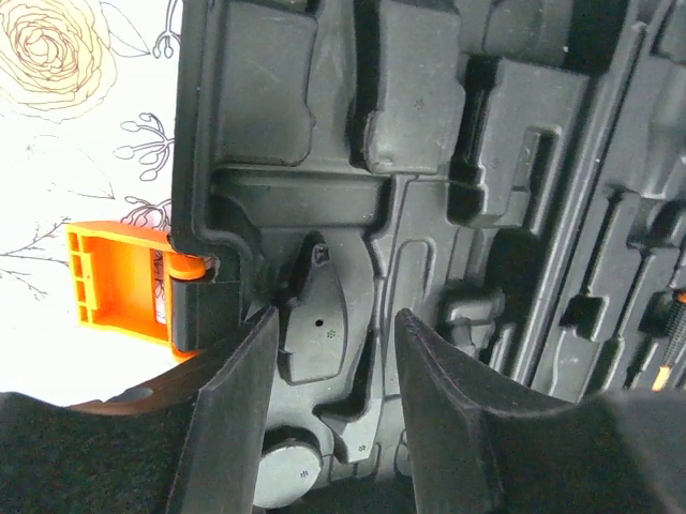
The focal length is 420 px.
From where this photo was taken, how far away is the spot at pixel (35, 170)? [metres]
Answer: 0.124 metres.
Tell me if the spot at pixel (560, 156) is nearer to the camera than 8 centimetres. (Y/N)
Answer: N.
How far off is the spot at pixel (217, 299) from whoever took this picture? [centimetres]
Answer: 12.2 centimetres.
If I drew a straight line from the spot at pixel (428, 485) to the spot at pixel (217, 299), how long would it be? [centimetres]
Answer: 7.5 centimetres.
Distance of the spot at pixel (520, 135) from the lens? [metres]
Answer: 0.149 metres.
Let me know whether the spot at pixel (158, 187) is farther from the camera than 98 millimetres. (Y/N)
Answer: Y.
